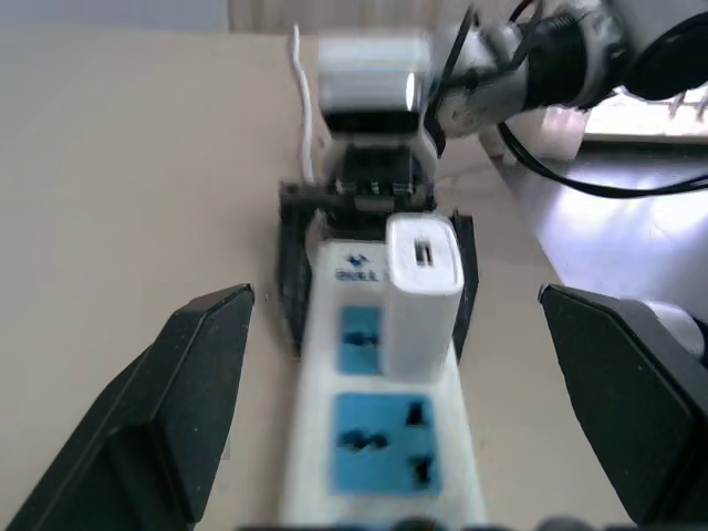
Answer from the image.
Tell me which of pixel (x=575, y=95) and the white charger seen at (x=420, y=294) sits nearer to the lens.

The white charger seen at (x=420, y=294).

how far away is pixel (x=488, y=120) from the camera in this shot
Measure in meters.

0.288 meters.

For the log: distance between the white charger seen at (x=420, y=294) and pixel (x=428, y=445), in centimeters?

5.0 centimeters.

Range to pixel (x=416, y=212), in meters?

0.216 meters.

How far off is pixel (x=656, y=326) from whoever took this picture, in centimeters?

7.4 centimeters.

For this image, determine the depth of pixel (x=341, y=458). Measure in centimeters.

13.7 centimeters.

